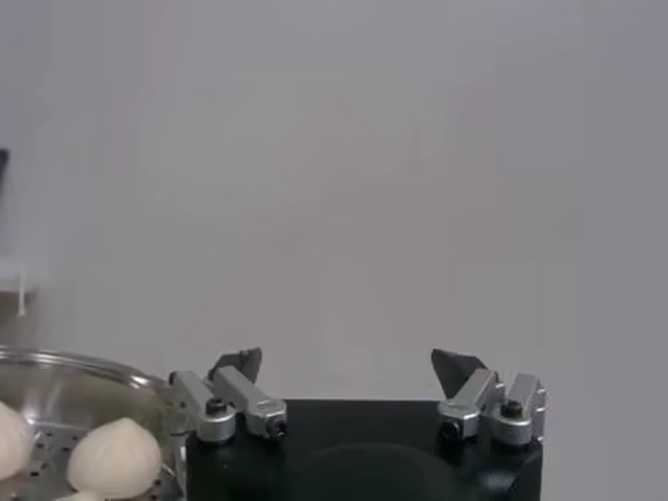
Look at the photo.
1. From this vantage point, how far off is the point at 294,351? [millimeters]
576 mm
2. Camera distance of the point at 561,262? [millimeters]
451 mm
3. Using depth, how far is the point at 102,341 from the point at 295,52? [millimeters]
568 mm
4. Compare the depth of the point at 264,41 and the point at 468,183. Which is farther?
The point at 264,41
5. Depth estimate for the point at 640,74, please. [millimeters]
446 mm
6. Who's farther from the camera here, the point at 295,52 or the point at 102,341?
The point at 102,341
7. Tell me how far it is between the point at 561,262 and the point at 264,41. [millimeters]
525 mm
